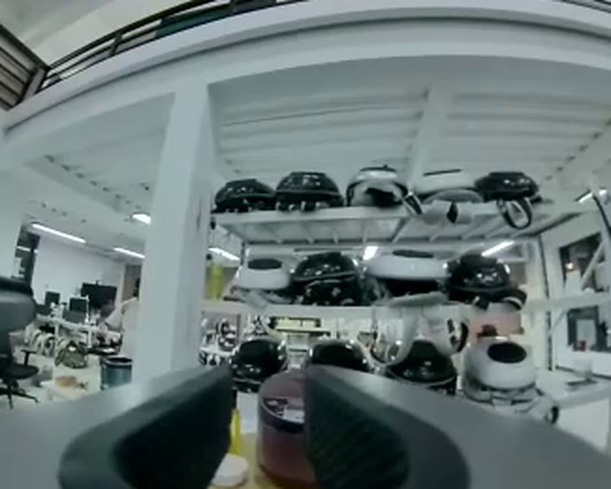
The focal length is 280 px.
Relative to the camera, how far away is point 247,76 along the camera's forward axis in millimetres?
1370

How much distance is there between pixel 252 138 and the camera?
7.827ft

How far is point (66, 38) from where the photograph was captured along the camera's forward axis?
2.814 meters

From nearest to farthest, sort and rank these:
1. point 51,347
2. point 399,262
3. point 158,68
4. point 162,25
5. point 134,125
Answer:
point 399,262 → point 158,68 → point 134,125 → point 162,25 → point 51,347

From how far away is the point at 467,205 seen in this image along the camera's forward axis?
109.9cm

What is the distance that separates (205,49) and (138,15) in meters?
2.840

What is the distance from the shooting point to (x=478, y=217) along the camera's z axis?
1.117 metres

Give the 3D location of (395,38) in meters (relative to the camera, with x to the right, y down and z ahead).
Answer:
(0.510, -1.082, 1.284)

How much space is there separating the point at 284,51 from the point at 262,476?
1.803 m

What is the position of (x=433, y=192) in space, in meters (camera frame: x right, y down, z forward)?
(0.553, -0.215, 1.175)

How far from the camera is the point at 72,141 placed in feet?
5.921

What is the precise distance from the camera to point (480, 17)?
1208 mm

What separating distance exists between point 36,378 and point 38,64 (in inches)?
163.41

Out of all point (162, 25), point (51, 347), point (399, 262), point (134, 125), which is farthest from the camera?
point (51, 347)

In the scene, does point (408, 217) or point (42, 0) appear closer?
point (408, 217)

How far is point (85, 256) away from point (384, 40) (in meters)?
6.716

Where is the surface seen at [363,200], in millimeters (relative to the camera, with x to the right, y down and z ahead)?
(257, -191, 1232)

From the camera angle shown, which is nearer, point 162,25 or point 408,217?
point 408,217

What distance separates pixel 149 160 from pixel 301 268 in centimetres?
225.9

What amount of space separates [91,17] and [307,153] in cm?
383.4

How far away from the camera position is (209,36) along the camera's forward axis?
1.375 meters

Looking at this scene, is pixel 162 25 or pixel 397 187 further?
pixel 162 25

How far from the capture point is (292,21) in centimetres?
130.8
